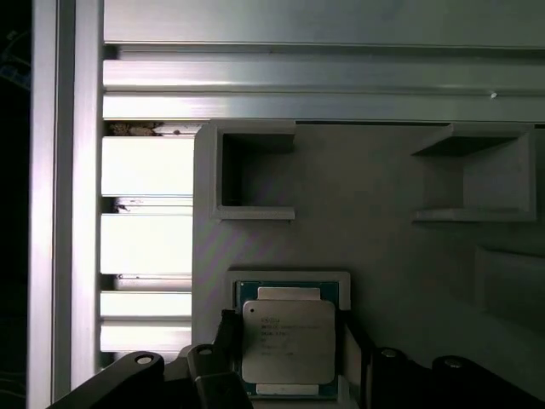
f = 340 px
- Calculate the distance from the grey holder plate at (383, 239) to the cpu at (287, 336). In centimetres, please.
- roughly 6.6 cm
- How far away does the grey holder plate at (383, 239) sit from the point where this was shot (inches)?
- roughly 6.5 in
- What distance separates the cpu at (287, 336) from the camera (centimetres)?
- roughly 15.1 cm
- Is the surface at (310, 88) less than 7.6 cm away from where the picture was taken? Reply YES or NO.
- NO
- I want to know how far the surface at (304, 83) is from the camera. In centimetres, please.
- roughly 17.4 cm
